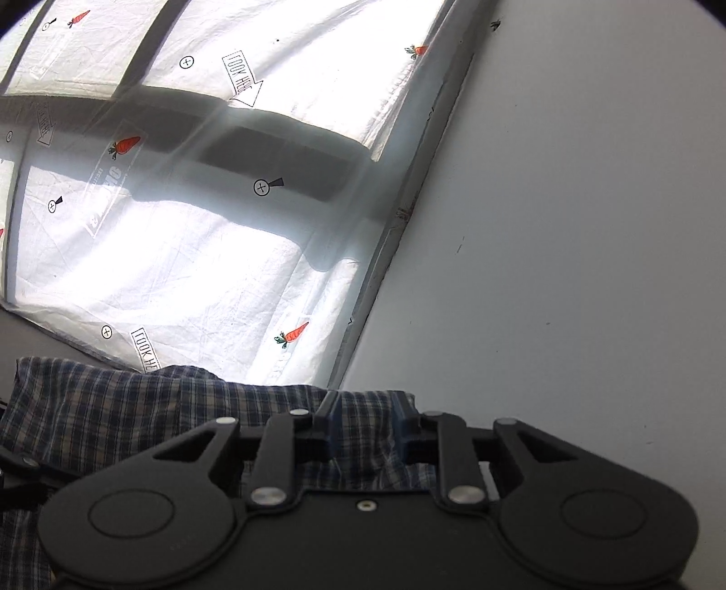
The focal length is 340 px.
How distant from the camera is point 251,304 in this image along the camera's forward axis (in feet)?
1.859

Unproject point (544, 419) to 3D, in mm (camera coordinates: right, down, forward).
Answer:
(94, 56, 160)

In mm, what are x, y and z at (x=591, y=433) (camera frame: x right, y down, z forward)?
(103, 55, 127)

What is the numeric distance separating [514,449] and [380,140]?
1.755 feet

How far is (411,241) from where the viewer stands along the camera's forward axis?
50.7 cm

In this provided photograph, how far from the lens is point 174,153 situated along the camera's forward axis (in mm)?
456

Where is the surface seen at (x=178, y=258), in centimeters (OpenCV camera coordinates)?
(-34.2, -10.1, 52.4)

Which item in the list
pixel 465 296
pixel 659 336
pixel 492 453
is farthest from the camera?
pixel 465 296

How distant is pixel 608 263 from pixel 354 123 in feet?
1.574

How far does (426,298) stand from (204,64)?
55.5 cm

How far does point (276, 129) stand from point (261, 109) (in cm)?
4.8

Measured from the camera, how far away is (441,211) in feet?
1.372

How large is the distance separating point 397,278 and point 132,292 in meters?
0.501

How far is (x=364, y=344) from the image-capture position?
57.1cm

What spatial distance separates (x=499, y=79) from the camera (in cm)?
34.4

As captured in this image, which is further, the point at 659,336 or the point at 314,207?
the point at 314,207

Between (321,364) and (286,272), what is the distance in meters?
0.180

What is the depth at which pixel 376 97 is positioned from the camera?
488 millimetres

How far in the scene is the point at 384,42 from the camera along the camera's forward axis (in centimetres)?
45.6

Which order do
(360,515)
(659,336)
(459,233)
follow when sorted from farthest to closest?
1. (459,233)
2. (659,336)
3. (360,515)

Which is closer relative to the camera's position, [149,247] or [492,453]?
[492,453]

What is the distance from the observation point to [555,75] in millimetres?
223
